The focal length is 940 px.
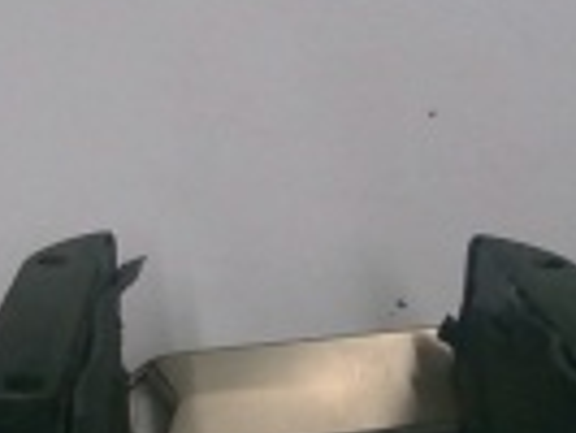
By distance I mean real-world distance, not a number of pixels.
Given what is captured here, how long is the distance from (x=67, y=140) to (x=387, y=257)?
4.5 cm

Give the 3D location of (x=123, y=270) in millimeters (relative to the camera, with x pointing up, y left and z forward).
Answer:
(-7, 20, 114)

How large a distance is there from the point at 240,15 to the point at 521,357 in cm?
7.8

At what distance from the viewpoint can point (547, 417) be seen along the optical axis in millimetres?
76

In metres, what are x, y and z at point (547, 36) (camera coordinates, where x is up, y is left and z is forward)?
(0.027, -0.038, 0.144)

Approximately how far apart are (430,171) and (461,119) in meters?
0.010

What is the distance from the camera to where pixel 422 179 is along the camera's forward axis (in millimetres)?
128

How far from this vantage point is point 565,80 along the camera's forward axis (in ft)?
0.459

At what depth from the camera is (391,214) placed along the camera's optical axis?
0.409 ft

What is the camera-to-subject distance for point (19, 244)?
0.383 feet

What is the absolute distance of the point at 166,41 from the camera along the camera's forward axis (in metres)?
0.137

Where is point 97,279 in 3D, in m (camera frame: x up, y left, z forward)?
(-0.006, 0.018, 0.088)

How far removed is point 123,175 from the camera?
12.4cm

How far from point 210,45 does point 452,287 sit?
0.050 metres

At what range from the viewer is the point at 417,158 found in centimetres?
13.0

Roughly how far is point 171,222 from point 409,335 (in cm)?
3.8

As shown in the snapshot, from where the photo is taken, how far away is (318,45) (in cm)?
13.9

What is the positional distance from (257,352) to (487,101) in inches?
2.39
